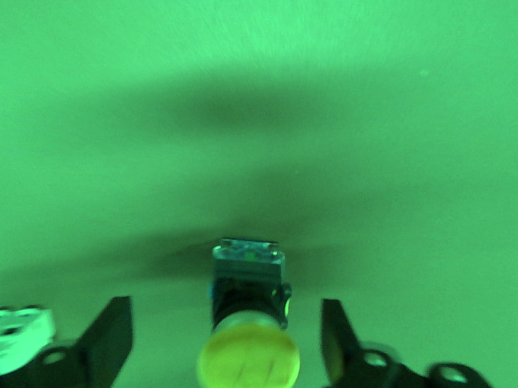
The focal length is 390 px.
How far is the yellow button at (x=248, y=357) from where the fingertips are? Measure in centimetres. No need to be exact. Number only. 3
